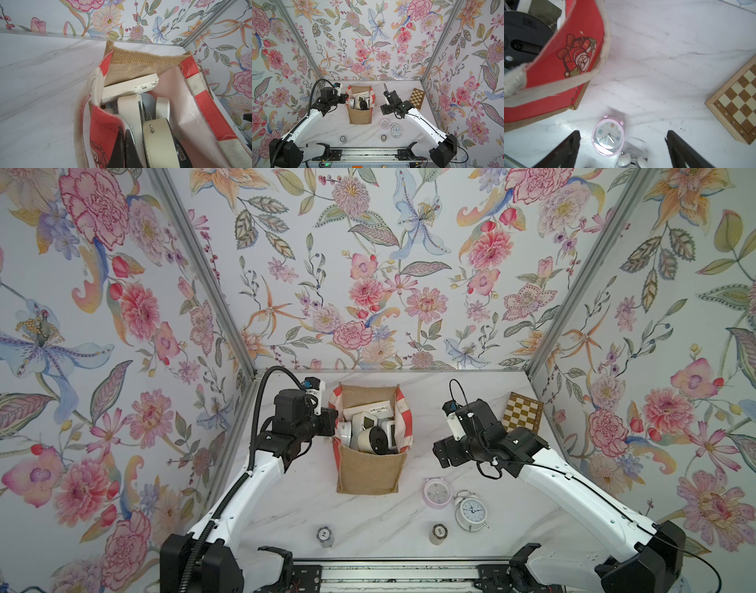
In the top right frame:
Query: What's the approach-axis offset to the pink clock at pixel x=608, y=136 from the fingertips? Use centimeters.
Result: 10.3 centimeters
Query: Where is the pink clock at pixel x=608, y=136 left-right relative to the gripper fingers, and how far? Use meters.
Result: left by 0.039 meters
